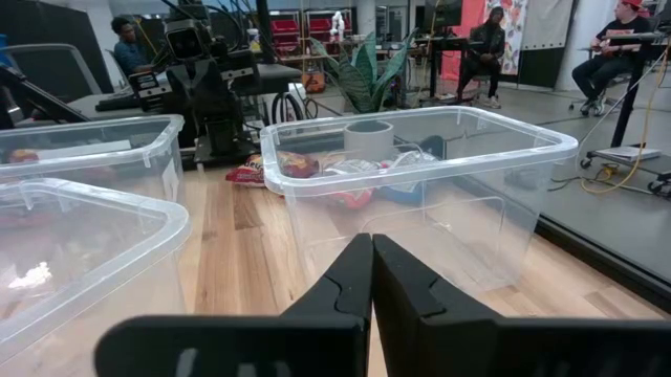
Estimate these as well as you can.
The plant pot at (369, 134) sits 0.315 m from the gripper's fingertips.
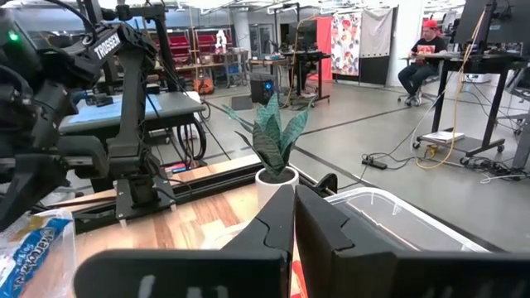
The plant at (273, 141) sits 0.439 m from the gripper's fingertips.
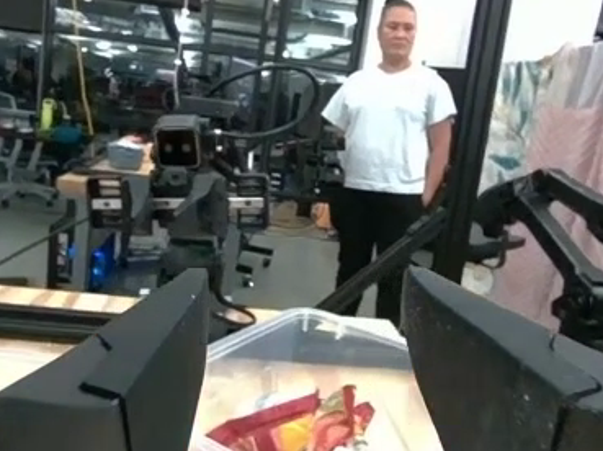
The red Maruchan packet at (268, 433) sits 0.315 m from the gripper's fingertips.
